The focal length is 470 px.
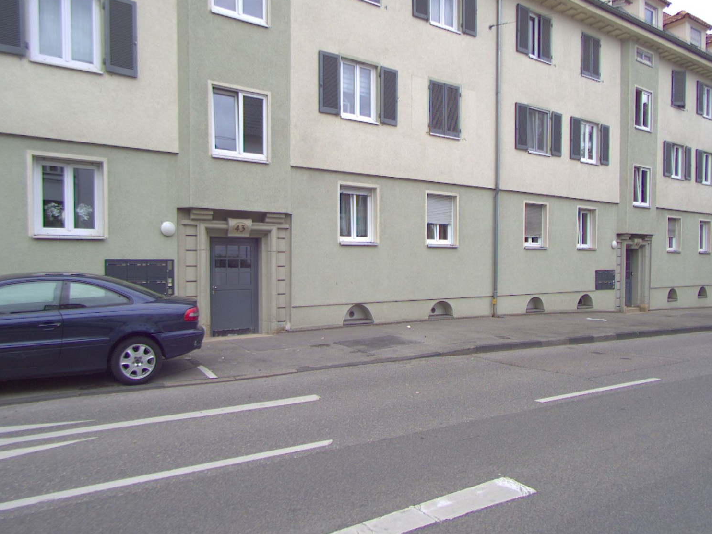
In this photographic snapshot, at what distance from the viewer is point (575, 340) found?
35.6ft

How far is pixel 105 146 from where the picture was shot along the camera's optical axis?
28.6ft

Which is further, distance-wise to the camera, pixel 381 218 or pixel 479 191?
pixel 479 191

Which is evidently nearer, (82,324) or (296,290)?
(82,324)

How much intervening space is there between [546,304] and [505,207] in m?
3.80

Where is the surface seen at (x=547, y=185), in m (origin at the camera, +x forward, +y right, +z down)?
(16.16, 6.38, -2.60)

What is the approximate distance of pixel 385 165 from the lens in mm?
12342

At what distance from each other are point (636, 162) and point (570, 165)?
13.6 ft

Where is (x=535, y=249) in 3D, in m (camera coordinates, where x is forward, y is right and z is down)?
(16.00, 5.93, -0.56)

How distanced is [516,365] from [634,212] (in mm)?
14347

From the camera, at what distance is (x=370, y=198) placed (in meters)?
12.4

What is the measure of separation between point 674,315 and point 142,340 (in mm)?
16528

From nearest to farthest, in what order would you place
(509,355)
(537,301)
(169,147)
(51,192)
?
(509,355), (169,147), (51,192), (537,301)

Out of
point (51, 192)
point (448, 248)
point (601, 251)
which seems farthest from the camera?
point (601, 251)

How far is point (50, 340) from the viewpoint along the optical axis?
550cm

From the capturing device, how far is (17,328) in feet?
17.5

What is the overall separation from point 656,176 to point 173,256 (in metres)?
19.7

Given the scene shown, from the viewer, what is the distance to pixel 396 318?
40.7 feet

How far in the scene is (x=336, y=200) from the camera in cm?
1170

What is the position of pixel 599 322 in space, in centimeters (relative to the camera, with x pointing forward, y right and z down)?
(1311, 655, 144)

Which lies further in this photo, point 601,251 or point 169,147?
point 601,251

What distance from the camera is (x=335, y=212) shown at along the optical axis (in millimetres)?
11611

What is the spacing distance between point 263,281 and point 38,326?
214 inches
